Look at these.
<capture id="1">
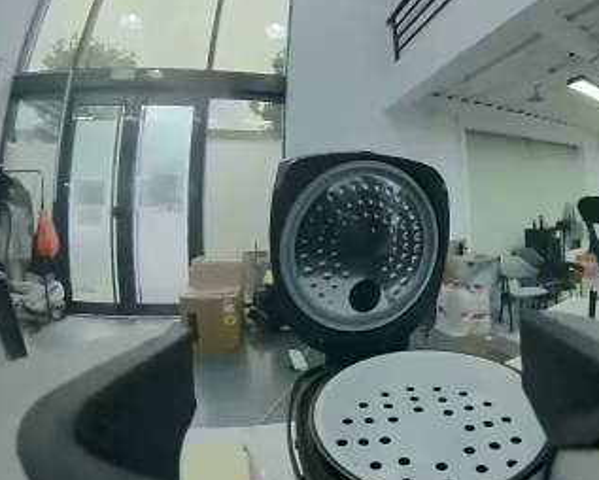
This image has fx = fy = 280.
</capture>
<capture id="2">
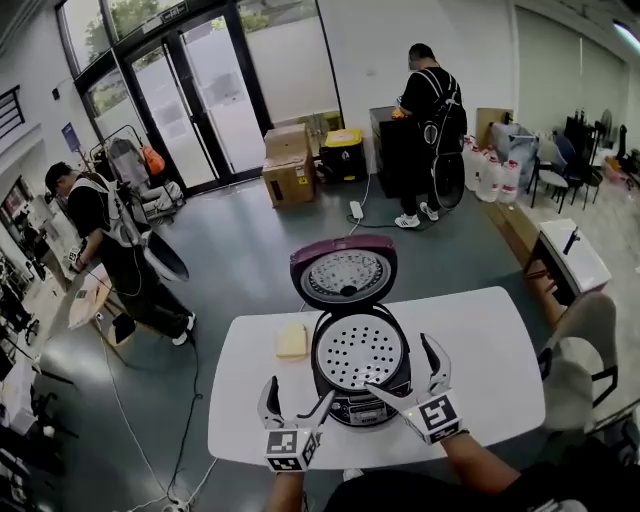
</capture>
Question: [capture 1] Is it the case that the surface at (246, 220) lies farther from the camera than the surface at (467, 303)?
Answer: Yes

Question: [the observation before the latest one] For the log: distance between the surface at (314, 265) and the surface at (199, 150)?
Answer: 10.1 feet

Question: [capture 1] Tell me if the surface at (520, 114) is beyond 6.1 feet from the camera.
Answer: Yes

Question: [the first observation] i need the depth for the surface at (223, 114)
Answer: 10.0 feet

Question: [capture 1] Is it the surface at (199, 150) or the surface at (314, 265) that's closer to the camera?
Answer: The surface at (314, 265)

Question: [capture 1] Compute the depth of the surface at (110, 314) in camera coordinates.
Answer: 10.1 feet

